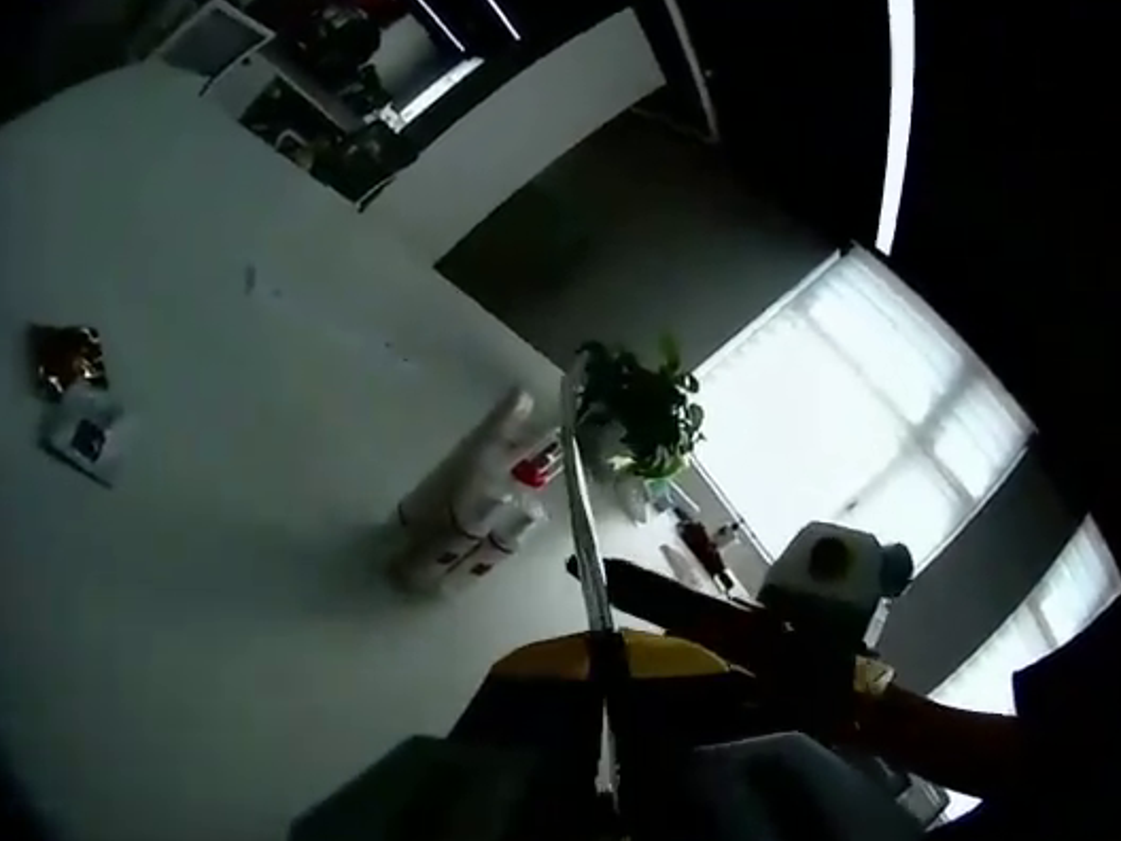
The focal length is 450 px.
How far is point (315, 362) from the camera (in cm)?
40.5
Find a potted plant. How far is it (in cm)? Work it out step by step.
Location: (648, 404)
Endpoints: (637, 360), (647, 478)
Size in pixels = sqrt((647 - 637)^2 + (478 - 360)^2) = 118 px
Real size ≈ 30.8 cm
Distance = focal length * real size / size in pixels = 450 * 30.8 / 118 = 117.5 cm
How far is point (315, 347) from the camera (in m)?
0.42
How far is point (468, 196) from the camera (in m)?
2.63
